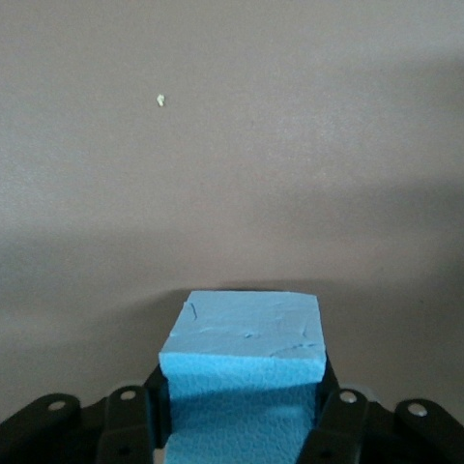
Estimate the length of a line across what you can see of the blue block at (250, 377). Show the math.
Real size ≈ 5.0 cm
Opposite edges: (167, 377), (321, 377)
Size in pixels = 321 - 167 = 154 px
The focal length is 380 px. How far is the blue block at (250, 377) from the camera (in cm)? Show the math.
Depth = focal length * real size / size in pixels = 380 * 5.0 / 154 = 12.3 cm
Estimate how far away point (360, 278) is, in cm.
21.5
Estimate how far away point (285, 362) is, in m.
0.12
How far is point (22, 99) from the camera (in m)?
0.18
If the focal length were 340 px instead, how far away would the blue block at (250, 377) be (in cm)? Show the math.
Depth = focal length * real size / size in pixels = 340 * 5.0 / 154 = 11.0 cm
